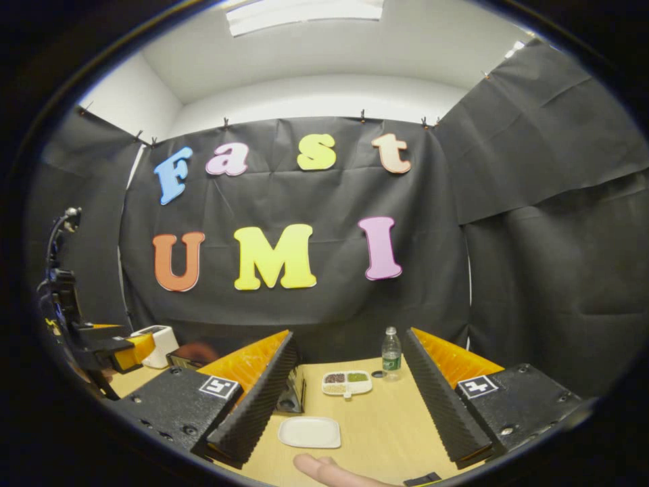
When the point at (350, 361) and the point at (443, 120) are compared by camera distance, the farther is the point at (443, 120).
The point at (355, 93) sits 47.2 inches from the camera.
The point at (370, 86) is at a depth of 48.6 inches.
In this image, the depth of the point at (423, 213) is roughly 37.4 inches.
In this image, the depth of the point at (447, 228) is roughly 36.1 inches.
The vector from the point at (350, 361) to the point at (443, 120) has a length of 58.6 inches.
From the lens, the point at (506, 171) is about 22.3 inches away.
